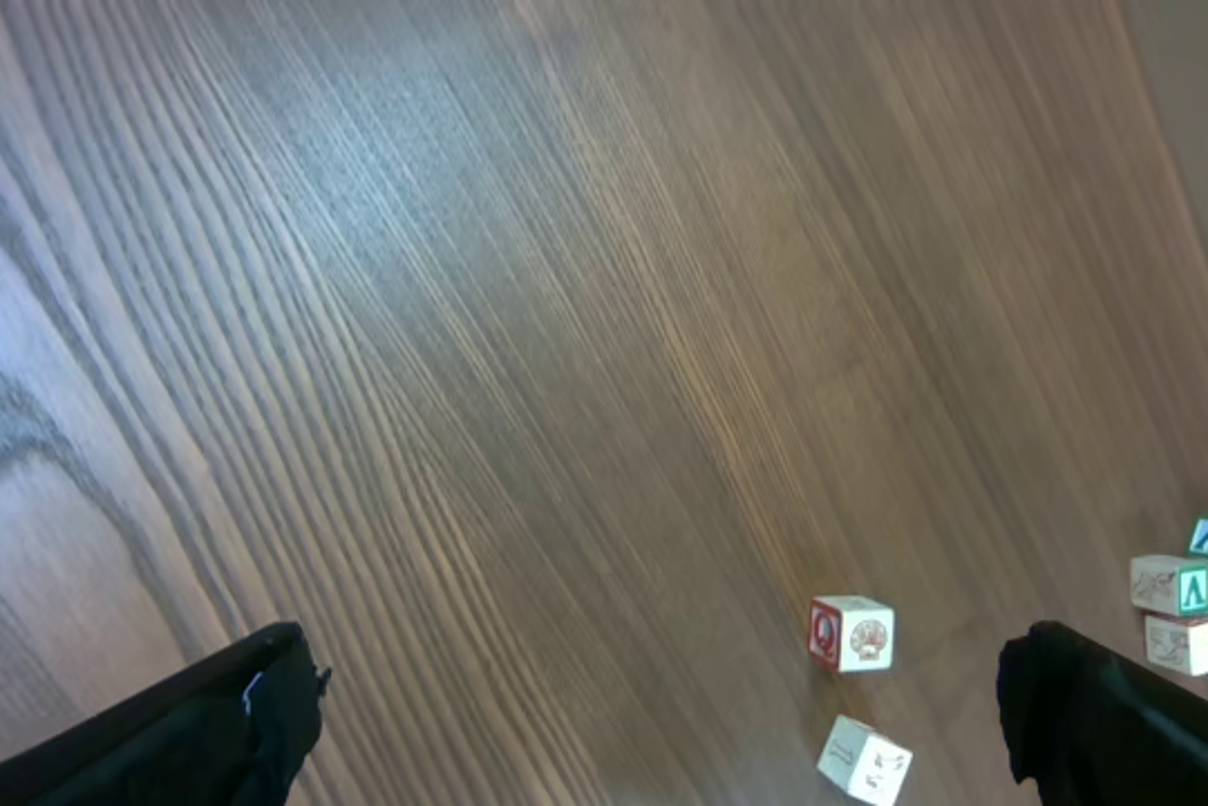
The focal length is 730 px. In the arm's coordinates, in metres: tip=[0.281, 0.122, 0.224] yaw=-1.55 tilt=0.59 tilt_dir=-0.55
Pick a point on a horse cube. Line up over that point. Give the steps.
Horse cube: pixel (851, 619)
Going straight down, the gripper lands at: (479, 496)
Gap right in the picture ≈ 0.173 m
Gap up in the picture ≈ -0.061 m
Picture right, in the arm's axes = (cos(yaw), sin(yaw)) = (cos(-1.55), sin(-1.55)) = (0.021, -1.000)
Picture up, in the arm's axes = (-sin(yaw), cos(yaw)) = (1.000, 0.021)
Move = gap right · picture right + gap up · picture up = 0.173 · (0.021, -1.000) + (-0.061) · (1.000, 0.021) = (-0.057, -0.174) m
New position = tip + move = (0.281, 0.122) + (-0.057, -0.174) = (0.224, -0.052) m
Distance to move = √((-0.057)² + (-0.174)²) = 0.183 m
Lined up already (within 0.02 m)? 0.183 ≥ 0.02, so no
